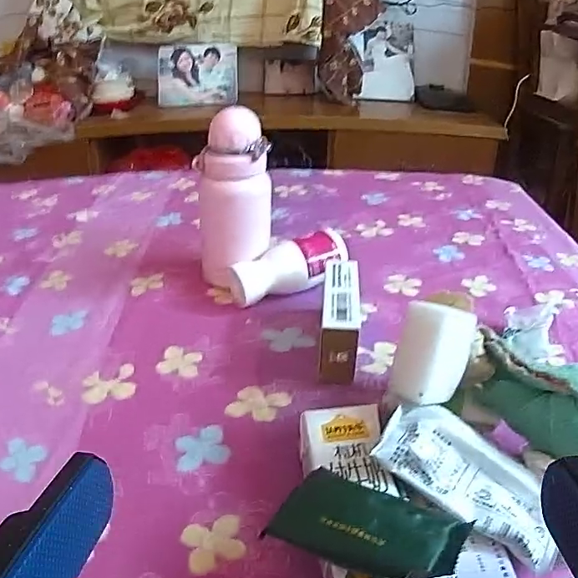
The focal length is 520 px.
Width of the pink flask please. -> The pink flask is approximately 6.5 centimeters in width.
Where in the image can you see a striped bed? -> I don't see the striped bed anywhere in the frame.
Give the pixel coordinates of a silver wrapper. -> (x=460, y=478)
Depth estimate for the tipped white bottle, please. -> The estimated depth of the tipped white bottle from the camera is 45.8 centimeters.
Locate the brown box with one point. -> (x=339, y=323)
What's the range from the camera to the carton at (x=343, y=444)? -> From the lens, the carton at (x=343, y=444) is about 28.0 centimeters away.
